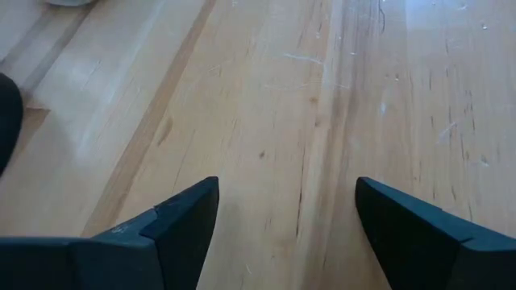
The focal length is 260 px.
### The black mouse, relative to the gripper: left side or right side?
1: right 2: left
2

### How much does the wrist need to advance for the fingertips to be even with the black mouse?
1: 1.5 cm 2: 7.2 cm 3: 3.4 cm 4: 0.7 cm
2

